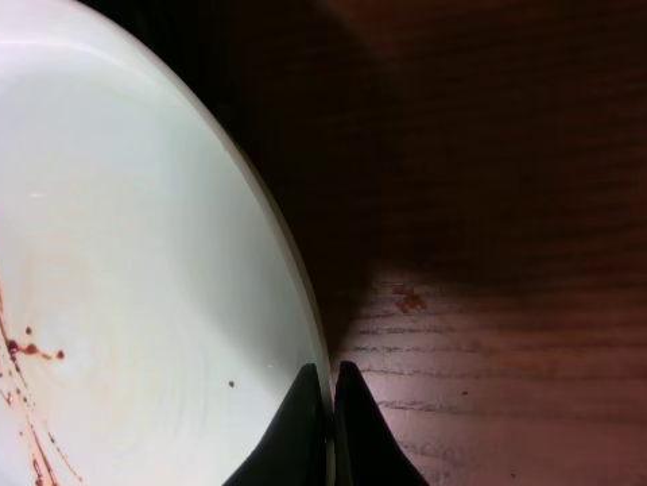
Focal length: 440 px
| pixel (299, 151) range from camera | 0.123 meters. |
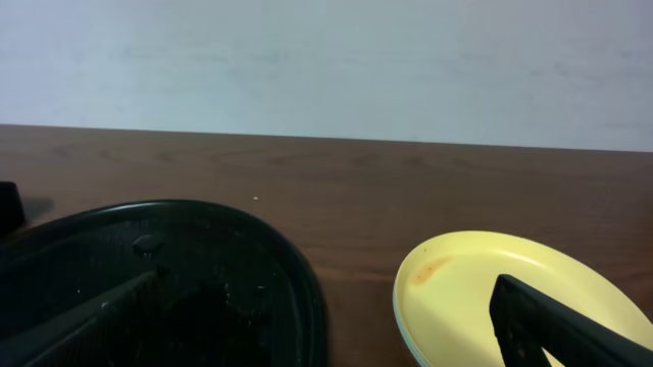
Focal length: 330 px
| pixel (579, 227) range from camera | 0.386 meters. |
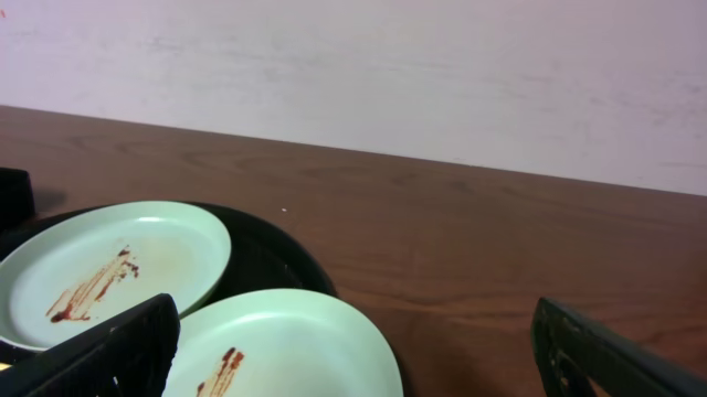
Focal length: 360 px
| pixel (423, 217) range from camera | 0.447 meters. |
